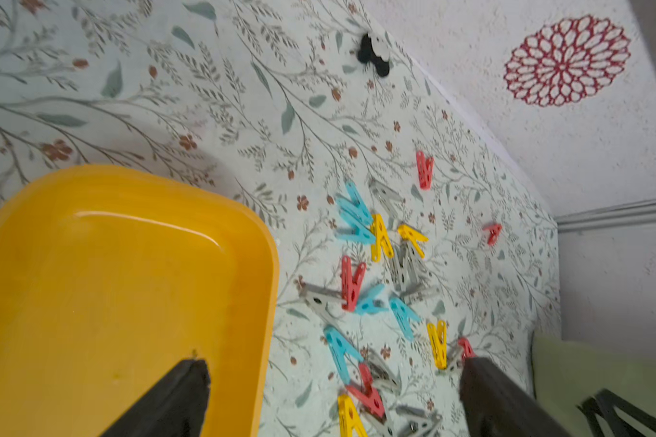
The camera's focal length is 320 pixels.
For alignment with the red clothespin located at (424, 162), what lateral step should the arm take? Looks like 12.2 centimeters right.
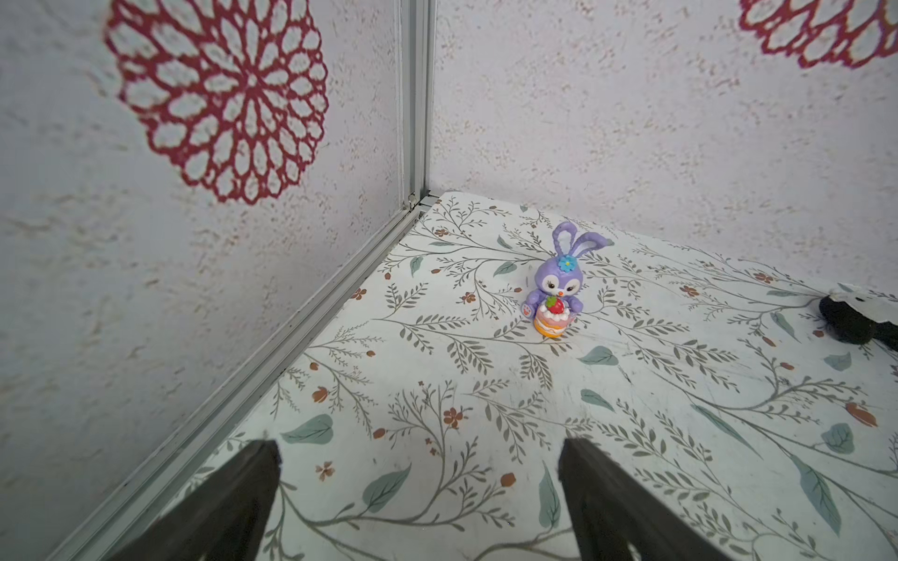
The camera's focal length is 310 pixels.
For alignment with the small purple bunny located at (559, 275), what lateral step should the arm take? Looks like 10.1 centimeters right.
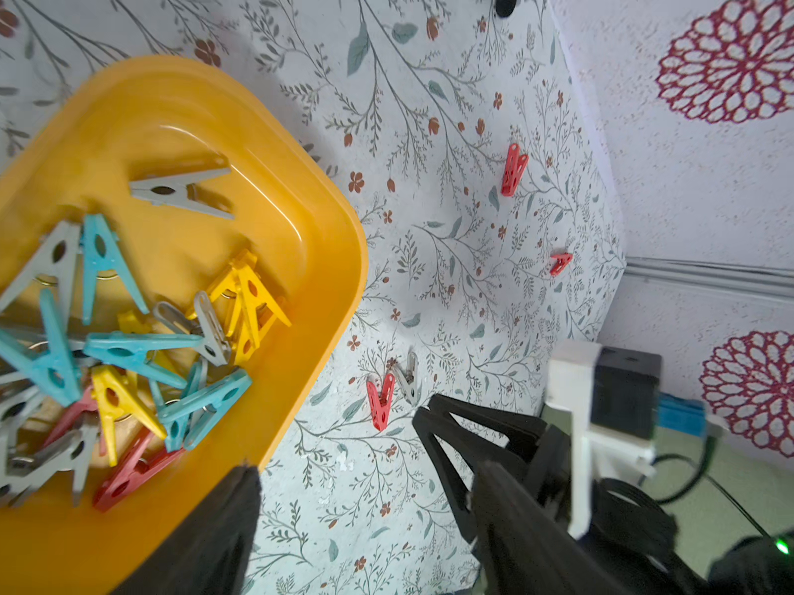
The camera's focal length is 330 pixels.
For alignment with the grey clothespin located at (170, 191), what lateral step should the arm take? Looks like 11.7 centimeters left.
